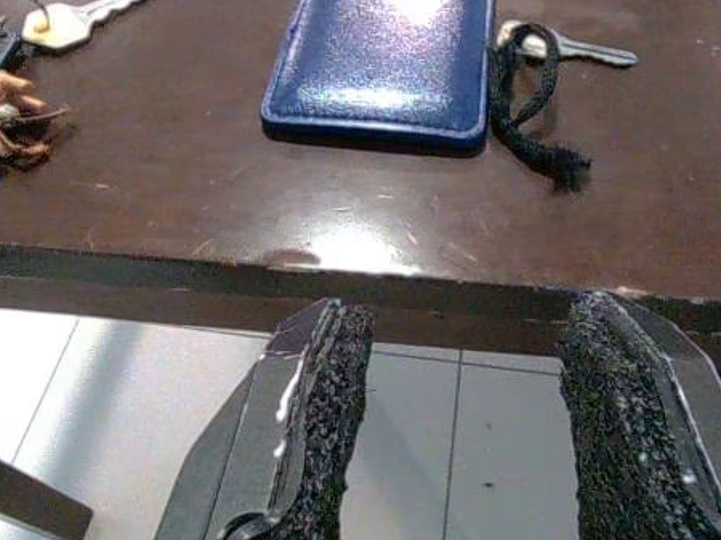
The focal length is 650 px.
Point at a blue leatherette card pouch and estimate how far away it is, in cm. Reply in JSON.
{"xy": [391, 26], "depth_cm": 22.0}
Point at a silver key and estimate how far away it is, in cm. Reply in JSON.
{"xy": [71, 24], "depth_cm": 22.9}
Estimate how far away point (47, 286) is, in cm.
19.6
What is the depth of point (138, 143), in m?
0.202
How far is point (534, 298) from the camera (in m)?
0.177
